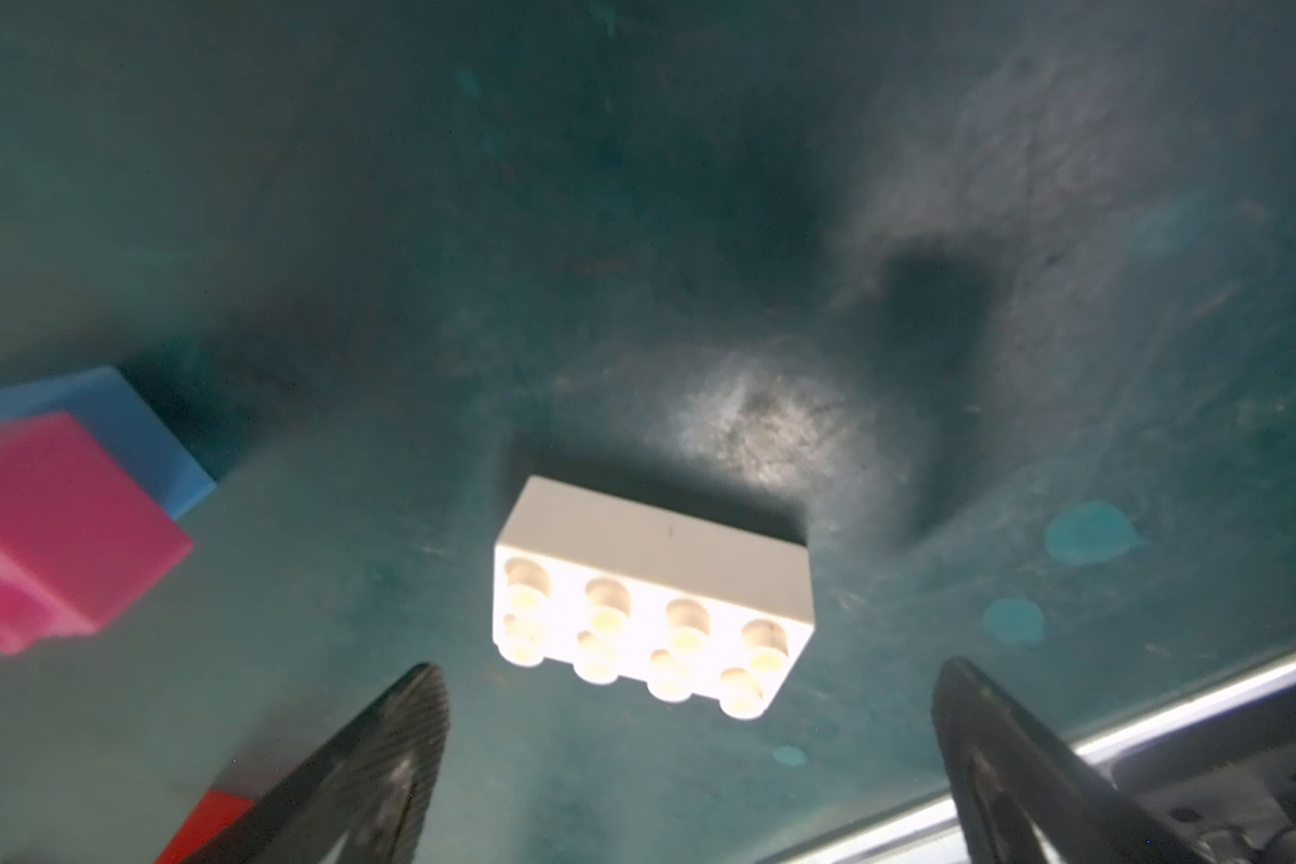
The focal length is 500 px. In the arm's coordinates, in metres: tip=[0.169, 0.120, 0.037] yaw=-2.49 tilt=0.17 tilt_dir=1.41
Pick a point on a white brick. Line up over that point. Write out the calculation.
White brick: pixel (650, 597)
Spot straight below the gripper: (683, 648)
Offset right in the picture ≈ -0.007 m
Offset up in the picture ≈ 0.010 m
Picture right, in the arm's axes = (cos(yaw), sin(yaw)) = (cos(-2.49), sin(-2.49)) = (-0.795, -0.606)
Picture up, in the arm's axes = (-sin(yaw), cos(yaw)) = (0.606, -0.795)
Move = offset right × picture right + offset up × picture up = -0.007 × (-0.795, -0.606) + 0.010 × (0.606, -0.795) = (0.012, -0.004) m
Target = tip + move = (0.169, 0.120) + (0.012, -0.004) = (0.181, 0.116) m
Length of the move = √(0.012² + (-0.004)²) = 0.013 m
Lined up before moving (within 0.02 m)? 0.013 < 0.02, so yes
